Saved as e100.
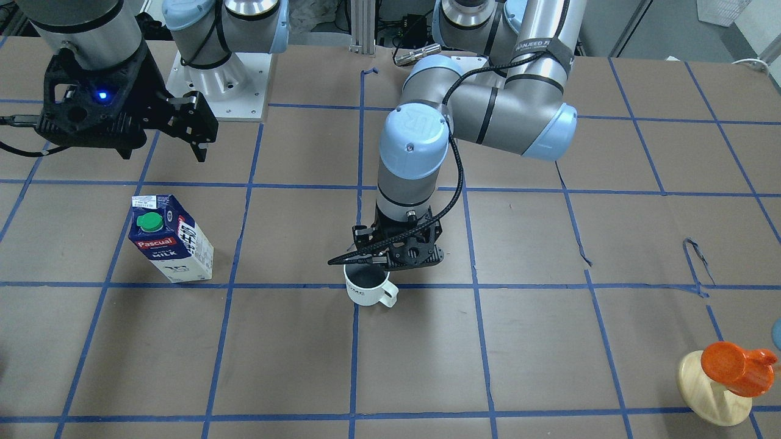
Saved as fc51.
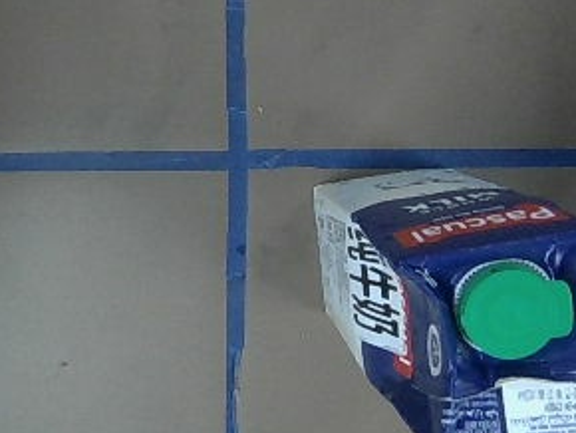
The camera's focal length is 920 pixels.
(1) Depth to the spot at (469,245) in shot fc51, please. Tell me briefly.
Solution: Roughly 31.5 centimeters.
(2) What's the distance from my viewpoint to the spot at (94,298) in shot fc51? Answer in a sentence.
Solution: Its depth is about 48.7 centimeters.
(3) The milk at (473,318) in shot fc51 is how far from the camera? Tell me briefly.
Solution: 30.4 centimeters from the camera.
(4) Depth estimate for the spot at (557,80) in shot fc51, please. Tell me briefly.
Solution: Around 49.2 centimeters.
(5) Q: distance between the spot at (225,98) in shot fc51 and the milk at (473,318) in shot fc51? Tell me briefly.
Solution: Best guess: 21.8 centimeters.
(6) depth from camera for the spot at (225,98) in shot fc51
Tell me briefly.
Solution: Maybe 47.7 centimeters.
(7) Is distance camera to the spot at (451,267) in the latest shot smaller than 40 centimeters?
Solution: Yes.
